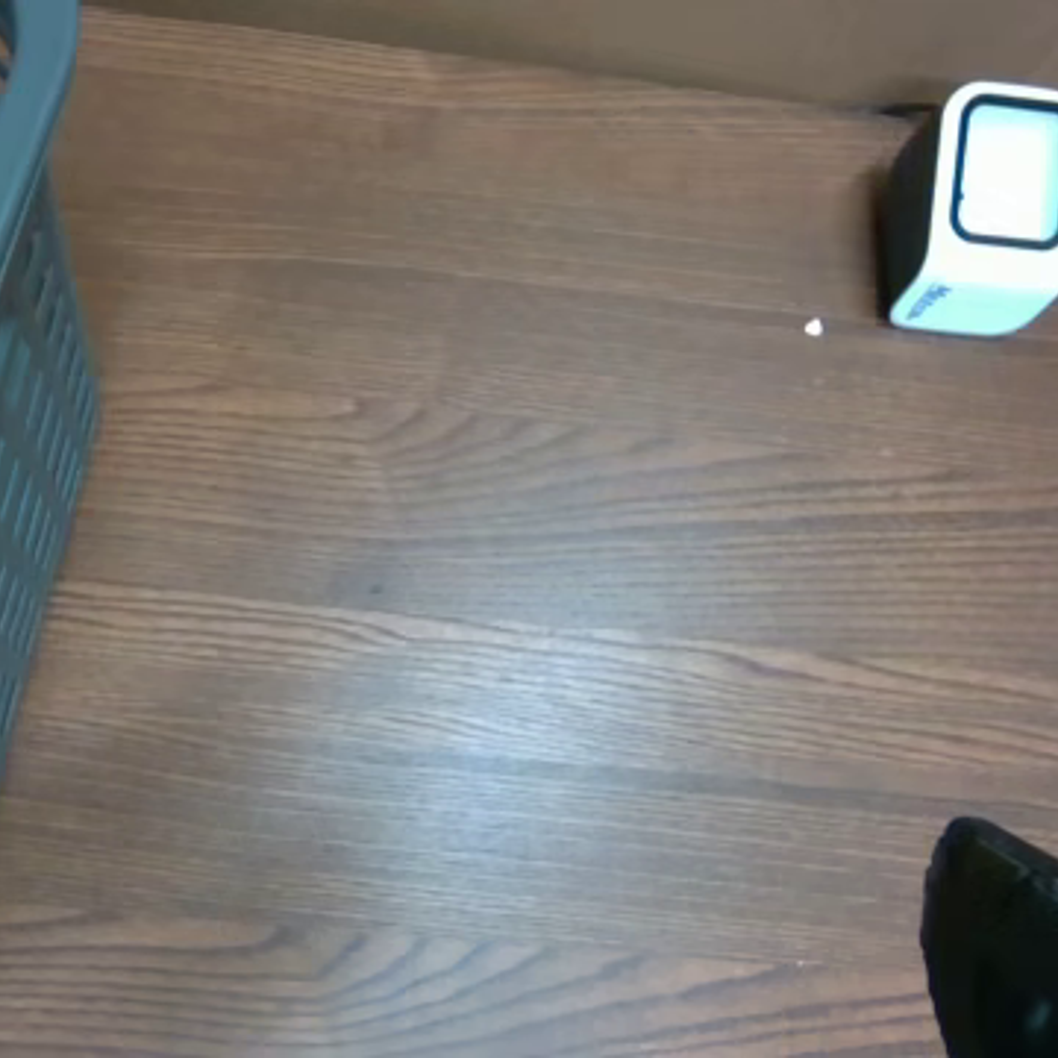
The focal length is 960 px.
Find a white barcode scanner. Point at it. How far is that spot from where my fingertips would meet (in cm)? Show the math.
Where the fingertips would meet: pixel (402, 869), depth: about 9.5 cm
White barcode scanner: pixel (983, 201), depth: about 54.5 cm
Forward = object depth - fingertip depth = 54.5 - 9.5 = 45.0 cm
Right of the fingertips: about 33.0 cm
Down from the fingertips: about -22.4 cm
Distance = sqrt(forward^2 + right^2 + down^2) = sqrt(45.0^2 + 33.0^2 + (-22.4)^2) = 60.1 cm
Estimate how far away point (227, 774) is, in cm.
49.0
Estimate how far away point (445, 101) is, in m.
0.618
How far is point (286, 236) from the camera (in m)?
0.580
